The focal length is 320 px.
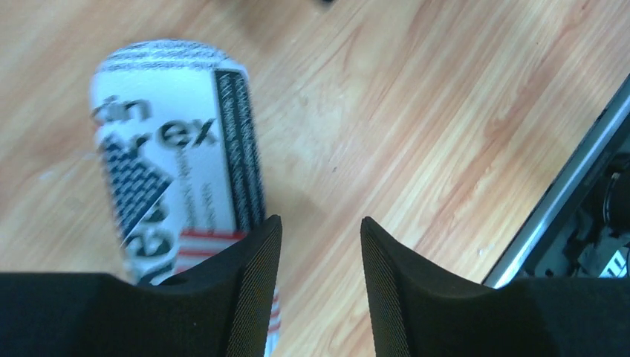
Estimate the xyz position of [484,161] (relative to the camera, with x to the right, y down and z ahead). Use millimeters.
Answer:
(112, -14, 219)

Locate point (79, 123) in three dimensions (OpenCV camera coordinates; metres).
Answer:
(-0.110, -0.027, 0.144)

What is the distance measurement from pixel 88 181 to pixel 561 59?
30.3 cm

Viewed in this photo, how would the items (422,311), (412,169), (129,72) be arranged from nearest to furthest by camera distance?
1. (422,311)
2. (129,72)
3. (412,169)

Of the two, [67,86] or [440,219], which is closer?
[67,86]

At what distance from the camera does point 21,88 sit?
0.136 meters

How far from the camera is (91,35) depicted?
0.140m

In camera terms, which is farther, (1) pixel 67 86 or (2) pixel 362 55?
(2) pixel 362 55

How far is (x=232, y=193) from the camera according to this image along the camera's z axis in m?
0.134

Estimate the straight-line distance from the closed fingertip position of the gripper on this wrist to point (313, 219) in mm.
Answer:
39

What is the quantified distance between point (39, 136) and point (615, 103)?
375 mm

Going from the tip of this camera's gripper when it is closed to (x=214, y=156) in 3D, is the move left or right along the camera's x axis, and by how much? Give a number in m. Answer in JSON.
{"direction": "left", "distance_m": 0.042}

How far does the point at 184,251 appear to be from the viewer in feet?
0.422

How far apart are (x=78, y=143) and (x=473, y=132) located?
22.4 centimetres

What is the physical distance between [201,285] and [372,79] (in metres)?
0.152

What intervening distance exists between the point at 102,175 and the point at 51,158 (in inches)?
0.82

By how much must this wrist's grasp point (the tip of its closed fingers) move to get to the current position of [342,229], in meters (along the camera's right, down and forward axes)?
(0.014, 0.010, 0.045)

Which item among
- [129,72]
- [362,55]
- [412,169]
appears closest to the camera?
[129,72]

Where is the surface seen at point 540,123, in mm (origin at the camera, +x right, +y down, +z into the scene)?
(159, -42, 229)

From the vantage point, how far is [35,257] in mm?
147

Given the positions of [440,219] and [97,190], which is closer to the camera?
[97,190]

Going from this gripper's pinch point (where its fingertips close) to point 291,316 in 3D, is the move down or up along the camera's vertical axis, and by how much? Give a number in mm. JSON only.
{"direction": "down", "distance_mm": 63}

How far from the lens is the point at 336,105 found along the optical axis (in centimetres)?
18.0

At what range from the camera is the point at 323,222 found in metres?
0.190

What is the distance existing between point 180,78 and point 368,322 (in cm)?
18.1

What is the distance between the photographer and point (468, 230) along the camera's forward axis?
22.5cm

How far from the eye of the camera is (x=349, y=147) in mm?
187
